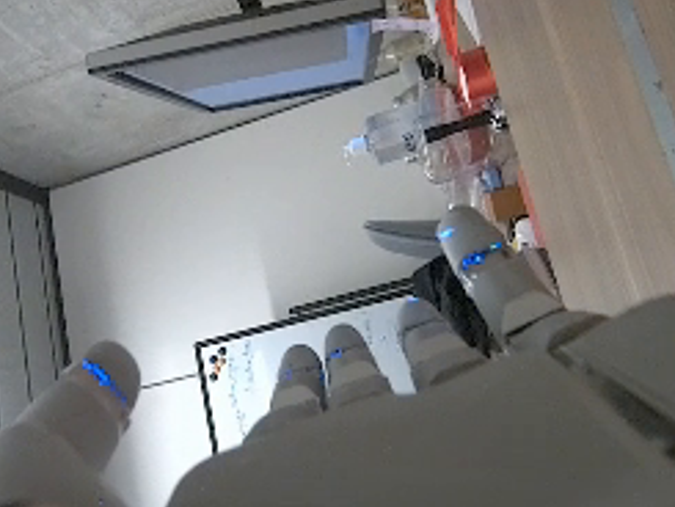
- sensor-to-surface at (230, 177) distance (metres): 2.45
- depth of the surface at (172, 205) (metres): 2.45
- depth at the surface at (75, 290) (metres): 2.44
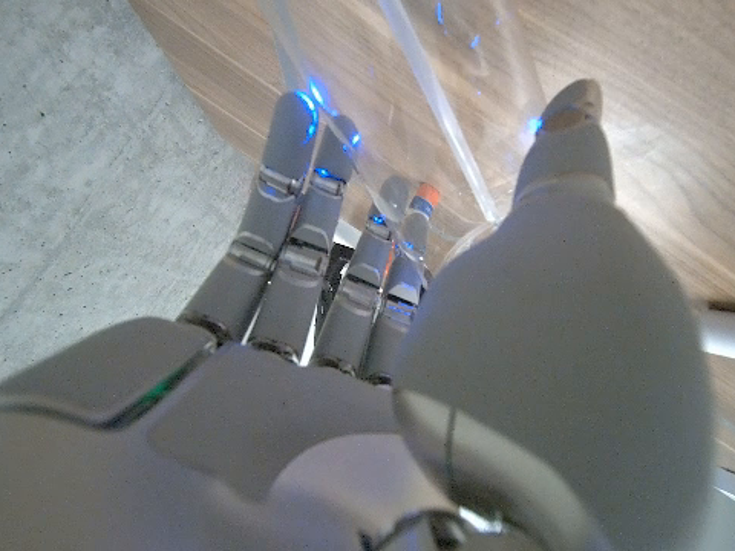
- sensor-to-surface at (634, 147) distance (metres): 0.19
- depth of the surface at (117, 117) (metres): 0.49
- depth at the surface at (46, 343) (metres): 0.60
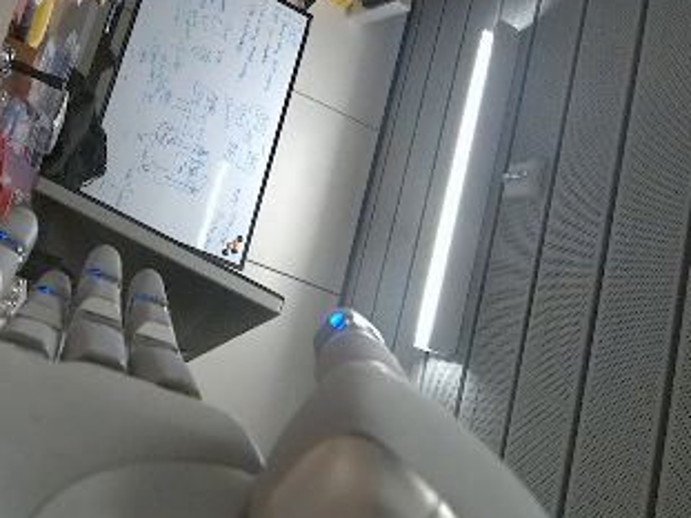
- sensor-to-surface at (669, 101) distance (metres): 1.71
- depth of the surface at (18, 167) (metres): 0.70
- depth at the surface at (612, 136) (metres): 1.81
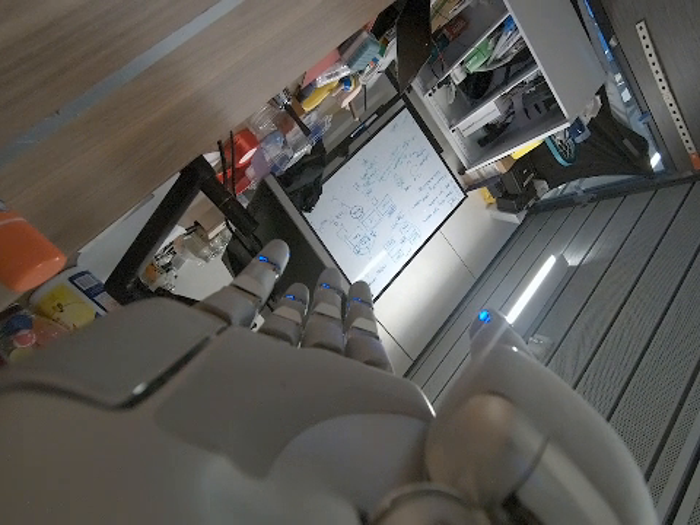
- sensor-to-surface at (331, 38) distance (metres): 0.55
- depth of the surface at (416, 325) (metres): 2.55
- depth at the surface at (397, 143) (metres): 2.23
